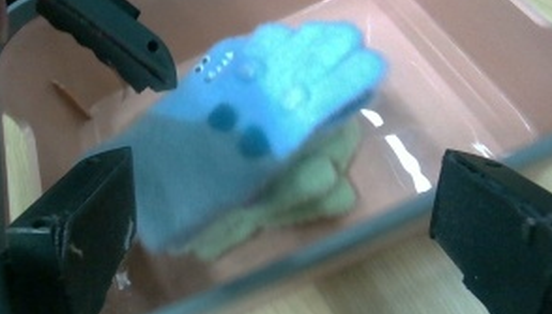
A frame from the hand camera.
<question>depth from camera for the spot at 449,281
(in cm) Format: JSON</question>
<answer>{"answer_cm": 20.4}</answer>
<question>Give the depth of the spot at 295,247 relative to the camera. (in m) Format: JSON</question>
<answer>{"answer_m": 0.217}</answer>
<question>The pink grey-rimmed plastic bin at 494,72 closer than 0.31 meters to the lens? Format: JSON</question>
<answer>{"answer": true}</answer>
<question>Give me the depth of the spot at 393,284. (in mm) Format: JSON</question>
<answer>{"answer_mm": 206}</answer>
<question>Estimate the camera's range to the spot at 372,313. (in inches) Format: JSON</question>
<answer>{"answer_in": 7.9}</answer>
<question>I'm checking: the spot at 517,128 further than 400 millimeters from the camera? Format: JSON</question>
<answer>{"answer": false}</answer>
